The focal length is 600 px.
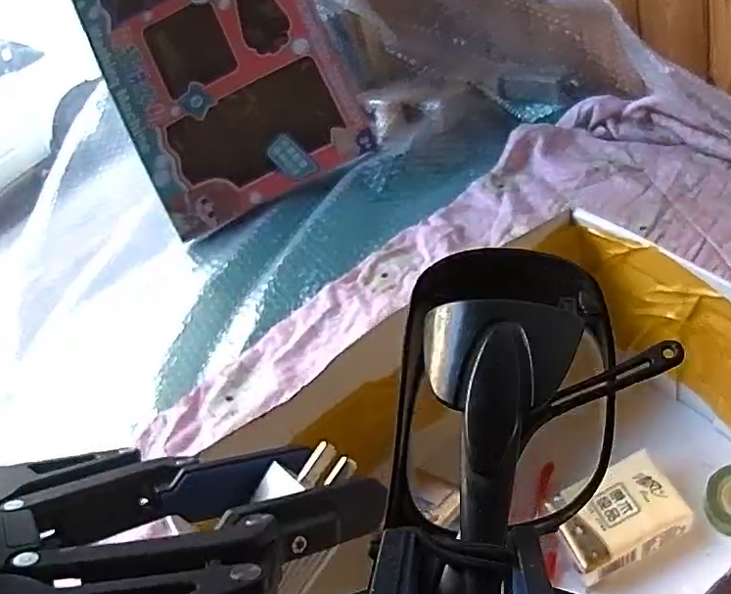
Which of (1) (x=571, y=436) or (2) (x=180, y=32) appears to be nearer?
(1) (x=571, y=436)

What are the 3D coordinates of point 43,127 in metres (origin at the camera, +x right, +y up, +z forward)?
(-2.498, 1.372, 4.068)

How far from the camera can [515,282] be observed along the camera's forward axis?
13.7cm

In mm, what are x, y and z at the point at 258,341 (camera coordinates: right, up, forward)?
(-101, -40, 563)

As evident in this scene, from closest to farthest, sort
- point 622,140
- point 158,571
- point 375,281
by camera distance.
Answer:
point 158,571, point 375,281, point 622,140

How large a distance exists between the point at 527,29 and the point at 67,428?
711 millimetres

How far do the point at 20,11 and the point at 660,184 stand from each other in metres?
4.718

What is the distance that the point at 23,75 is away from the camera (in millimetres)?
3866

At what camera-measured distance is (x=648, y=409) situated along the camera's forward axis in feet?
1.213

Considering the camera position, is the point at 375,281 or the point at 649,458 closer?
the point at 649,458

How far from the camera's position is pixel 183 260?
75.3 centimetres

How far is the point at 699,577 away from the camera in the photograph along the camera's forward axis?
0.269m

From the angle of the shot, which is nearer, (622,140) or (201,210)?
(622,140)

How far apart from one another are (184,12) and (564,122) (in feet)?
1.679

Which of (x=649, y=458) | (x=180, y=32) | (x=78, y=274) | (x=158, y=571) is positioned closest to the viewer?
(x=158, y=571)

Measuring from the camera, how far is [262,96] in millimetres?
747

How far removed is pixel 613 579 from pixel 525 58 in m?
0.656

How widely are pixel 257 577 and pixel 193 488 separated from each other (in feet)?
0.260

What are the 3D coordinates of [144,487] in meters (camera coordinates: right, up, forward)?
(-0.074, -0.059, 0.181)

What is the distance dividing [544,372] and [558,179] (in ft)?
1.800

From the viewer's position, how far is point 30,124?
400.7 centimetres

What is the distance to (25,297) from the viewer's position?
842mm

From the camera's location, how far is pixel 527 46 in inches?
28.37
